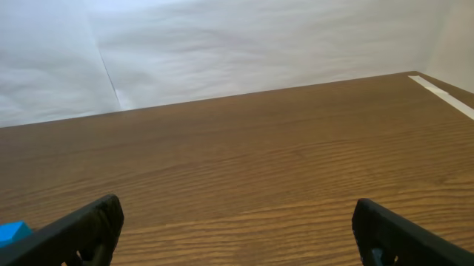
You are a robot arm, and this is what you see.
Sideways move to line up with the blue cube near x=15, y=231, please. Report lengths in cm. It's 26.7 cm left.
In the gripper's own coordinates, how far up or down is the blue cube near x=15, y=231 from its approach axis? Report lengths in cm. It's 16.6 cm down.
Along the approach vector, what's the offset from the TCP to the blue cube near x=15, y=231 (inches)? Estimated 4.8 in.
